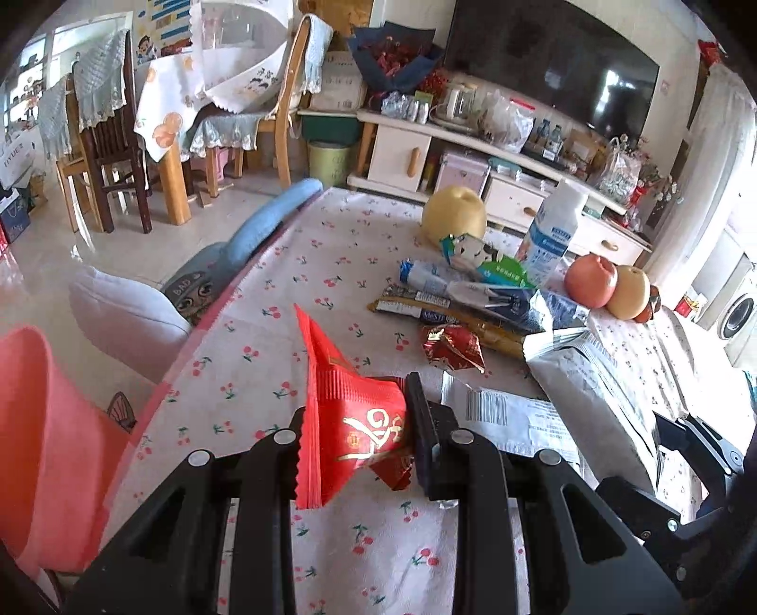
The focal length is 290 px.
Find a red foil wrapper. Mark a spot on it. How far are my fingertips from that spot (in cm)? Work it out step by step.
Where the fingertips would meet: at (373, 384), depth ≈ 13.1 cm
Red foil wrapper: at (450, 347), depth ≈ 19.2 cm
Ahead = object depth − fingertip depth = 19.2 − 13.1 = 6.1 cm
Right of the fingertips ≈ 5.2 cm
Down from the fingertips ≈ -0.9 cm
Straight-line distance = √(ahead² + right² + down²) = √(6.1² + 5.2² + (-0.9)²) = 8.1 cm
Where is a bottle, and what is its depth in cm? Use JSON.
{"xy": [548, 238], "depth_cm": 28.9}
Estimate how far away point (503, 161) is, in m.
1.151
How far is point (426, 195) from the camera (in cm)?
128.6
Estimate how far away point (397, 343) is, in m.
0.236
